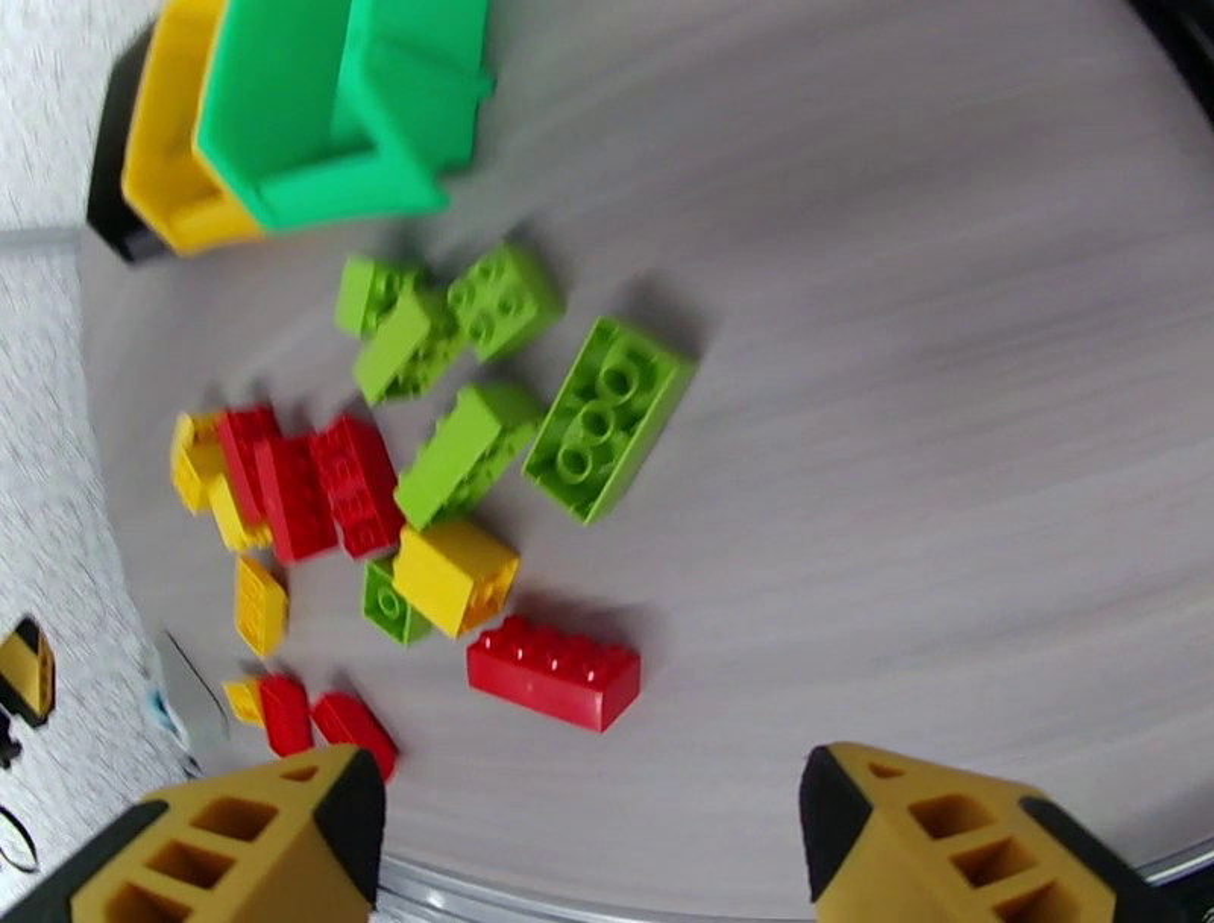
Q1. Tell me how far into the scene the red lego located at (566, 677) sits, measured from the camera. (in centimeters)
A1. Estimated at 22.6 cm.

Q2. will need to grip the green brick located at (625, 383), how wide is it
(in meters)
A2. Something like 0.035 m.

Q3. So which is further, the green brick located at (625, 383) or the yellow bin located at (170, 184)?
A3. That's the yellow bin.

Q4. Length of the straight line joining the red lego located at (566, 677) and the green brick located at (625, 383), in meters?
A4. 0.108 m or so.

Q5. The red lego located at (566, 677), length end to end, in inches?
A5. Maybe 2.6 in.

